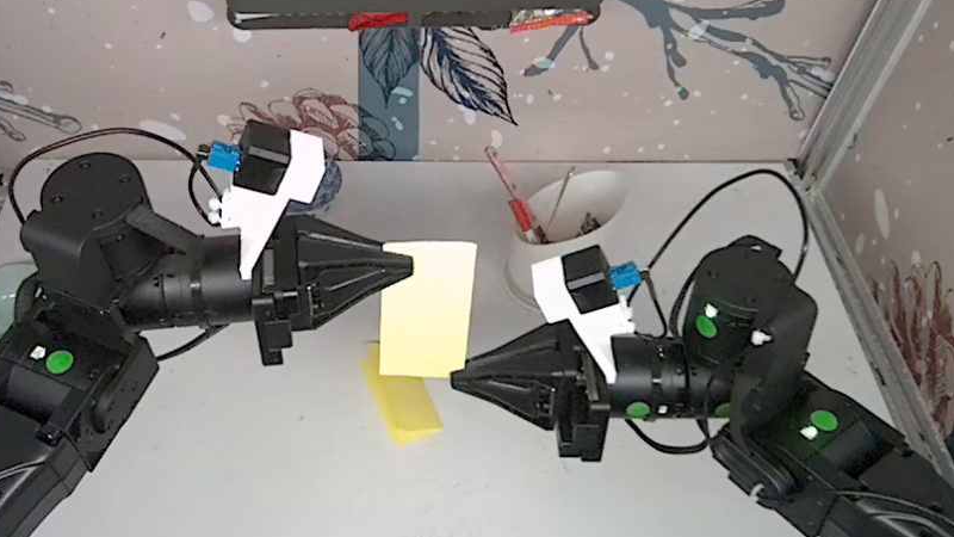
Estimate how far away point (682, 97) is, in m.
1.228
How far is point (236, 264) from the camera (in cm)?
53.7
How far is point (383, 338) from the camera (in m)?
0.606
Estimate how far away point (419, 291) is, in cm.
57.5
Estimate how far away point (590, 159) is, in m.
1.287
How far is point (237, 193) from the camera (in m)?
0.497
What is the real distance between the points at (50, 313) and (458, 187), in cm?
78.3
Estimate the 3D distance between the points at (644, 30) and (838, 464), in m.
0.746
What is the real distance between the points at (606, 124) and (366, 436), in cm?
58.8
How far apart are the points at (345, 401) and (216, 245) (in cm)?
49.7
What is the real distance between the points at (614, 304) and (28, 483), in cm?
35.8
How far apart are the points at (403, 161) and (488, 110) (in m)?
0.145
